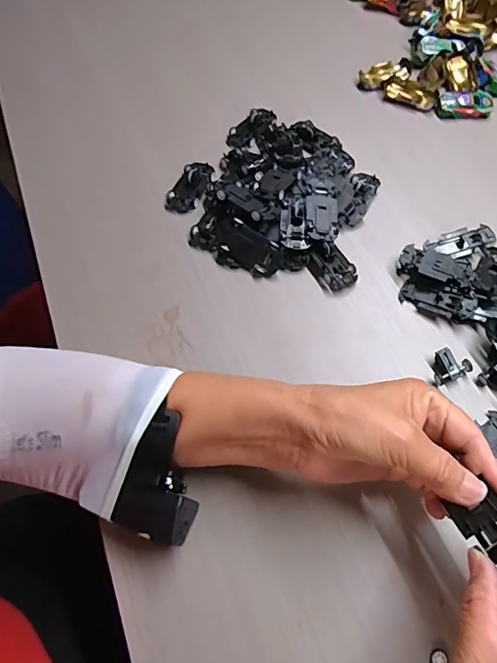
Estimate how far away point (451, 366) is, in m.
0.362
